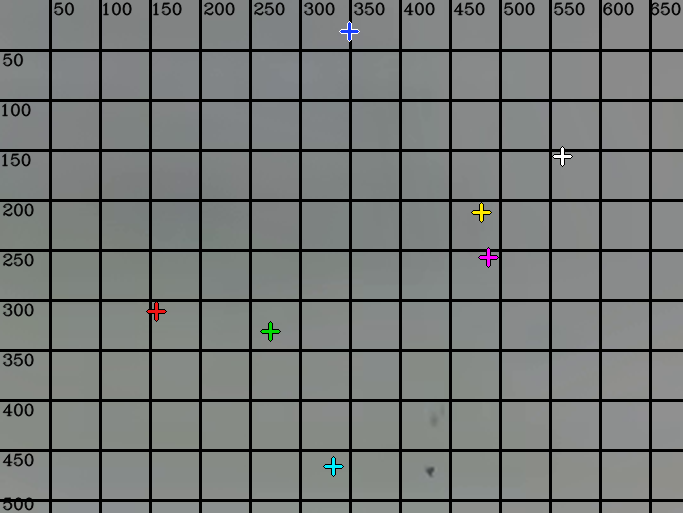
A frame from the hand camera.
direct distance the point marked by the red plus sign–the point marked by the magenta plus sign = 11.2 centimeters
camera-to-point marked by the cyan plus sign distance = 55.0 centimeters
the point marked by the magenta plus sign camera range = 52.4 centimeters
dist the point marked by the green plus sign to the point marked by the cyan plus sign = 5.8 centimeters
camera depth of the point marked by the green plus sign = 52.6 centimeters
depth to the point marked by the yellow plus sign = 51.6 centimeters
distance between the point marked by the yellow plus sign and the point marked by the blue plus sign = 7.6 centimeters
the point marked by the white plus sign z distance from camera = 51.1 centimeters
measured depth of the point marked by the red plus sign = 51.9 centimeters
